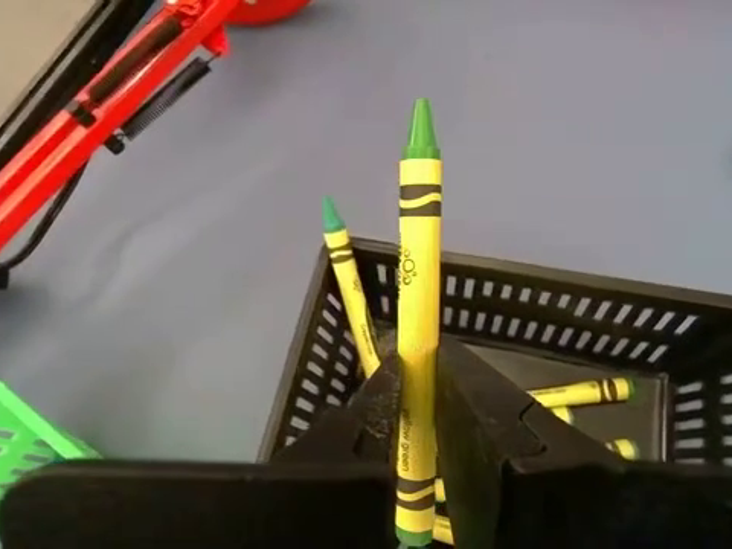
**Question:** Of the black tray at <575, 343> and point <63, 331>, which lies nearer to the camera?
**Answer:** The black tray at <575, 343>.

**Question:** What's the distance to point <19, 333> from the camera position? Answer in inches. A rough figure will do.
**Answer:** 10 in.

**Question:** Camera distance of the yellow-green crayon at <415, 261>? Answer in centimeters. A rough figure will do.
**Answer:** 10 cm.

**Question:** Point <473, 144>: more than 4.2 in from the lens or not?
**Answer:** Yes.

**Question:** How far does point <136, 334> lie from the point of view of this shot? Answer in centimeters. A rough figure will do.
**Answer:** 24 cm.

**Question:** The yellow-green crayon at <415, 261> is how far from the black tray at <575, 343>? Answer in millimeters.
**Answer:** 129 mm.

